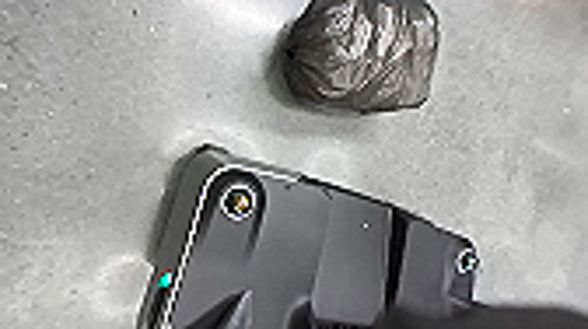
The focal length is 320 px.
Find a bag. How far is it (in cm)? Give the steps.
Position in the image: (358, 57)
Endpoints: (288, 56), (435, 56)
Apparent size = 435 - 288 = 147 px
True size ≈ 32.3 cm
Distance = focal length * true size / apparent size = 320 * 32.3 / 147 = 70.3 cm
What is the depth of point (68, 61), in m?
0.65
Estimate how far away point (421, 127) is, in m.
1.04
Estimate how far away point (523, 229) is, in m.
1.30
